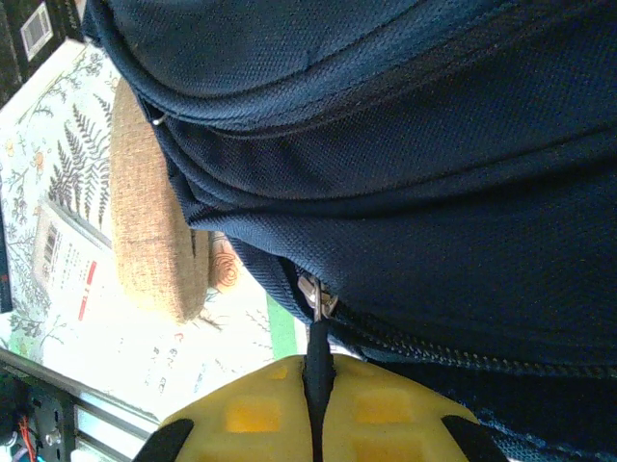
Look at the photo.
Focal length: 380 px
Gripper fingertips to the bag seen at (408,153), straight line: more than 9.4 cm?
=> no
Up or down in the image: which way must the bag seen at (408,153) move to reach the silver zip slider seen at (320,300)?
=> down
